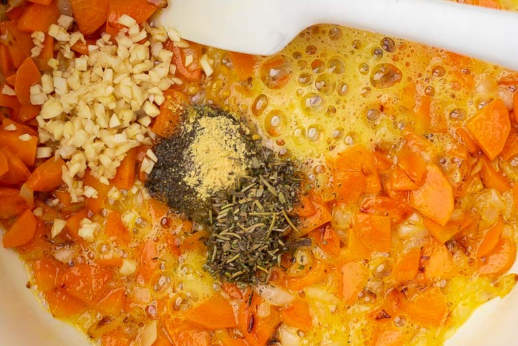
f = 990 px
**Question:** Planning a pinch grasp: is the minced garlic narrower than the 6.1 centimetres finger gap? True or false?
**Answer:** True

**Question:** What's the real length of the minced garlic, longest dimension? Reply in plain English.
**Answer:** Measured along its longest side, the minced garlic is about 8.7 centimetres.

**Question:** In this picture, how far from the camera is the minced garlic? Reply in plain English.
**Answer:** The camera is separated from the minced garlic by 39.6 centimetres.

